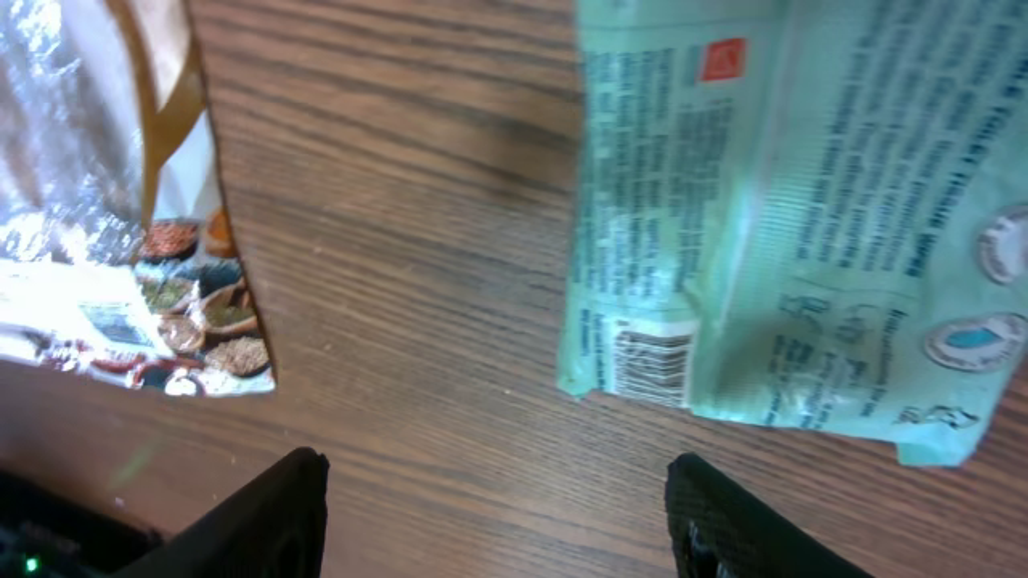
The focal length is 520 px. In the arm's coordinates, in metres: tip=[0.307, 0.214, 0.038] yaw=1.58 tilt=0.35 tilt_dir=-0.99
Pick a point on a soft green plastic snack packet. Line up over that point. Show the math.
Soft green plastic snack packet: pixel (797, 297)
Going straight down, the gripper lands at: (563, 327)
Offset right in the picture ≈ 0.041 m
Offset up in the picture ≈ 0.035 m
Picture right, in the arm's axes = (cos(yaw), sin(yaw)) = (cos(1.58), sin(1.58)) = (-0.009, 1.000)
Picture up, in the arm's axes = (-sin(yaw), cos(yaw)) = (-1.000, -0.009)
Move = offset right × picture right + offset up × picture up = 0.041 × (-0.009, 1.000) + 0.035 × (-1.000, -0.009) = (-0.035, 0.041) m
Goal = tip + move = (0.307, 0.214) + (-0.035, 0.041) = (0.272, 0.255) m
Distance to move = √((-0.035)² + 0.041²) = 0.054 m
Lined up already (within 0.02 m)? 0.054 ≥ 0.02, so no
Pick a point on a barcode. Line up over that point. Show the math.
Barcode: pixel (651, 355)
Going straight down, the gripper lands at: (563, 327)
Offset right in the picture ≈ 0.021 m
Offset up in the picture ≈ 0.017 m (as if seen from straight overhead; perspective puts the point's pixel below the landing spot)
Picture right, in the arm's axes = (cos(yaw), sin(yaw)) = (cos(1.58), sin(1.58)) = (-0.009, 1.000)
Picture up, in the arm's axes = (-sin(yaw), cos(yaw)) = (-1.000, -0.009)
Move = offset right × picture right + offset up × picture up = 0.021 × (-0.009, 1.000) + 0.017 × (-1.000, -0.009) = (-0.017, 0.021) m
Goal = tip + move = (0.307, 0.214) + (-0.017, 0.021) = (0.290, 0.235) m
Distance to move = √((-0.017)² + 0.021²) = 0.027 m
Lined up already (within 0.02 m)? 0.027 ≥ 0.02, so no
